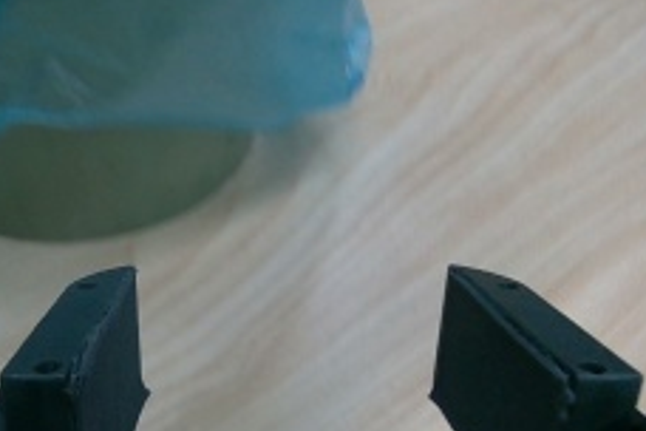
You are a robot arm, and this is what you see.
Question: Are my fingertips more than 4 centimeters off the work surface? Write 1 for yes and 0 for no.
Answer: 1

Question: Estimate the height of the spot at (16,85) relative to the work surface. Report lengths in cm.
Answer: Roughly 7.3 centimeters

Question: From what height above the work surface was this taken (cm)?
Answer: Roughly 18.5 centimeters

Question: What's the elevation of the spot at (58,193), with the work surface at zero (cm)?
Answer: Roughly 2.6 centimeters

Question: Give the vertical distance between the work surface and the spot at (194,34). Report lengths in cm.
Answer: Roughly 8.0 centimeters

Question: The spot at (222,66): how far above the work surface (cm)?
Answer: Roughly 6.7 centimeters

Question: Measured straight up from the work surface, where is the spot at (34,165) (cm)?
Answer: Roughly 3.9 centimeters

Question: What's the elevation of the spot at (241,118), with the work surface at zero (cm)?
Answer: Roughly 4.4 centimeters

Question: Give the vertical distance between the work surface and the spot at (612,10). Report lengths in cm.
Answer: Roughly 0.0 centimeters

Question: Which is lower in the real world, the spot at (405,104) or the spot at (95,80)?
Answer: The spot at (405,104)

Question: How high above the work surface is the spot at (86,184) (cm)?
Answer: Roughly 3.0 centimeters

